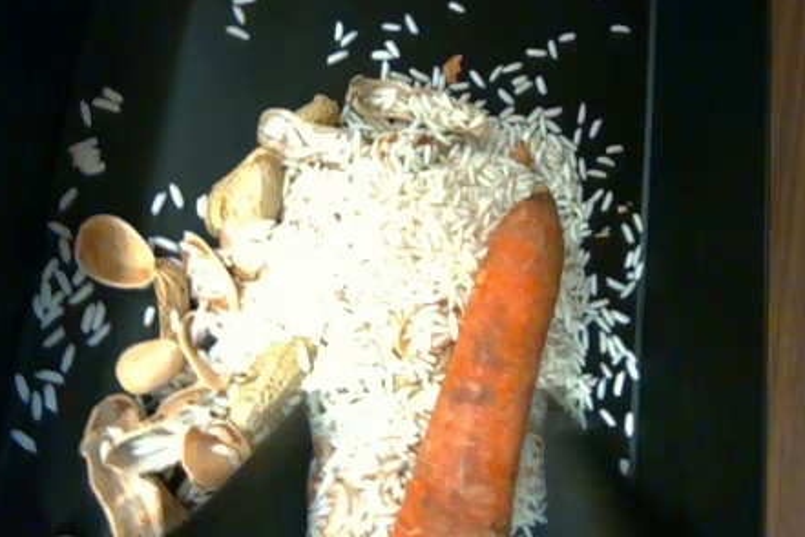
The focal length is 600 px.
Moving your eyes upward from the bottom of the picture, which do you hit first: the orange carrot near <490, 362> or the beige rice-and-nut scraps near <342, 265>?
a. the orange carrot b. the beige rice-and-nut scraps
a.
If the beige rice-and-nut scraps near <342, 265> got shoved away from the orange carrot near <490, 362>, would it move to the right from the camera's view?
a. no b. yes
a.
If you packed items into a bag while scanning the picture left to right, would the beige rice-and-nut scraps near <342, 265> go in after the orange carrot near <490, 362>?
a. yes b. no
b.
